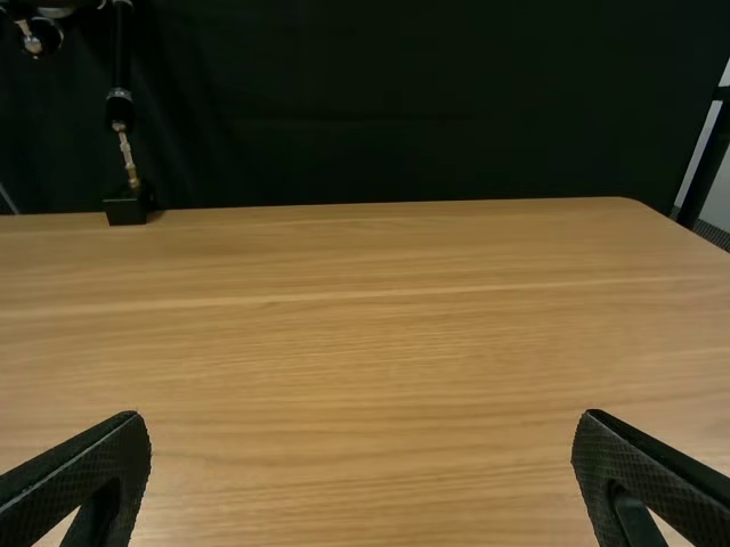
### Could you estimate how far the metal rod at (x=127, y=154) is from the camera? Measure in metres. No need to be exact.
0.56 metres

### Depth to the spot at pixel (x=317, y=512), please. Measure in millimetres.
238 millimetres

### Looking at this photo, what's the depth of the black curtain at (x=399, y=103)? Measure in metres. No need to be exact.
0.65 metres

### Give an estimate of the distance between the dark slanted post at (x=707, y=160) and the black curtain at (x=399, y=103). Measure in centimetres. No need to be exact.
55 centimetres

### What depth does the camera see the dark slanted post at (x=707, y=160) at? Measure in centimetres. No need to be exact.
75 centimetres

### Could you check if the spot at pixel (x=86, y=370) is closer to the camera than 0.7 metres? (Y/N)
Y

